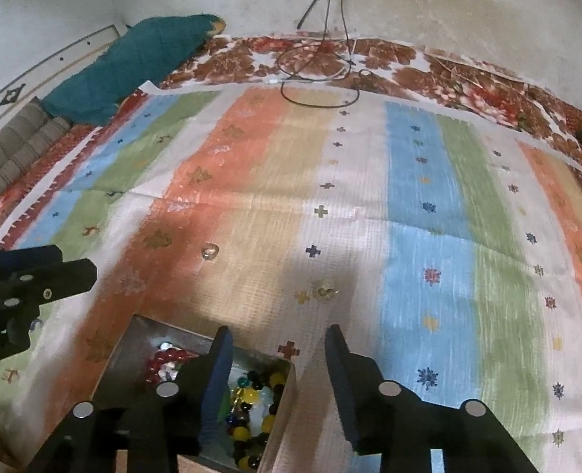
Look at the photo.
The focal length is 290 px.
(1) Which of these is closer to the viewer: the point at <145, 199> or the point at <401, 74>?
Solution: The point at <145, 199>
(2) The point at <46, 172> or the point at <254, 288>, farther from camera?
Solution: The point at <46, 172>
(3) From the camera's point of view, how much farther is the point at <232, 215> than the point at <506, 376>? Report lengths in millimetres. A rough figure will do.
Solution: 151 mm
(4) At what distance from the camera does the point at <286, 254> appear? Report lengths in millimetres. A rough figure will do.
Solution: 316 mm
